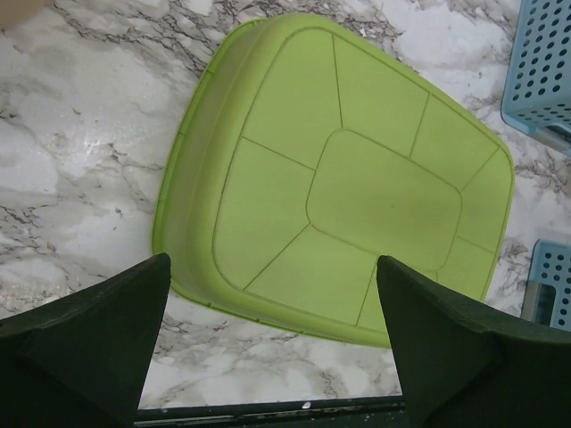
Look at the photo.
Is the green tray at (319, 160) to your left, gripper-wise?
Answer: no
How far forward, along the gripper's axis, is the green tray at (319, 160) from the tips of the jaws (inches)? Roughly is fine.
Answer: 5
